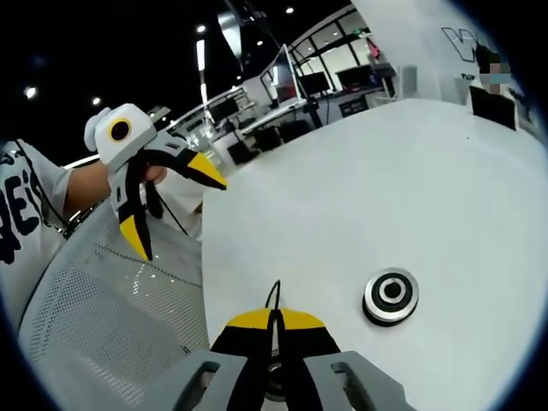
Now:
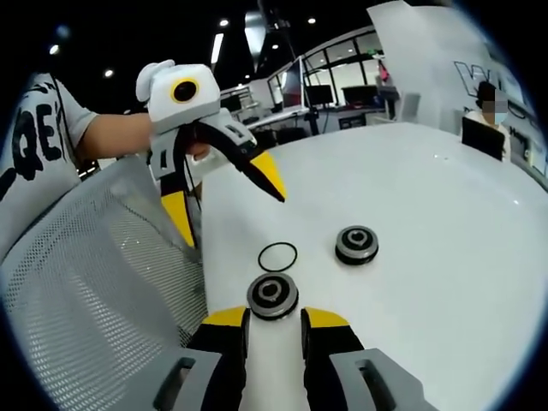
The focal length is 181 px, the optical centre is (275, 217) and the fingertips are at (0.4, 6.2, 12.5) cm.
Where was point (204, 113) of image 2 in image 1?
[144, 142]
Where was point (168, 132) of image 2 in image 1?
[120, 168]
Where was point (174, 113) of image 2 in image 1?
[119, 151]
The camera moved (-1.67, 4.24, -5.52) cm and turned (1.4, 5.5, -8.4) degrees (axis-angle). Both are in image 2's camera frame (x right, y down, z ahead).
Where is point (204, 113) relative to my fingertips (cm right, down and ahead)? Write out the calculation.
In image 1: (144, 142)
Lens distortion: too large to triangulate
Depth ~ 15.9 cm
Right of the camera ~ -7.7 cm
Down from the camera ~ -11.2 cm
Offset = (right, down, depth) - fingertips = (-7.7, -11.2, 15.9) - (0.4, 6.2, 12.5) = (-8.1, -17.4, 3.4) cm
Is that point where the fingertips would close? no
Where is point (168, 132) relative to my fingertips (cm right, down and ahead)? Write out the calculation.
In image 1: (120, 168)
Lens distortion: too large to triangulate
Depth ~ 15.1 cm
Right of the camera ~ -11.4 cm
Down from the camera ~ -9.1 cm
Offset = (right, down, depth) - fingertips = (-11.4, -9.1, 15.1) - (0.4, 6.2, 12.5) = (-11.8, -15.3, 2.6) cm
Is that point where the fingertips would close? no
